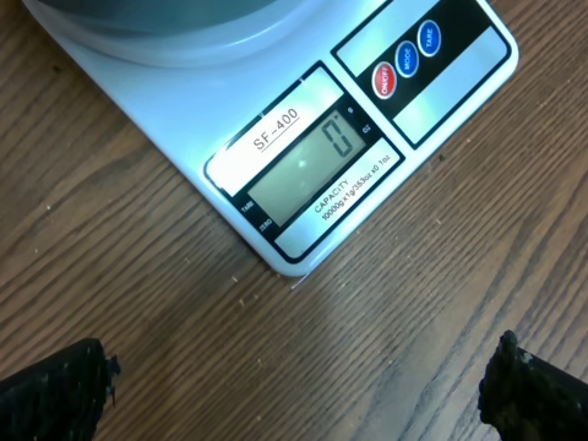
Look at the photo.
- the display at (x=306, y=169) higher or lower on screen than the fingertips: higher
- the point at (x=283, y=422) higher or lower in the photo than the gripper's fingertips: lower
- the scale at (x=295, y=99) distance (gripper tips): 11 cm
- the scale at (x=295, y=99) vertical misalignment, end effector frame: 5 cm up
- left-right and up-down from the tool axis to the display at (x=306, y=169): 0 cm right, 2 cm up
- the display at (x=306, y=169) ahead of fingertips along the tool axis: 9 cm
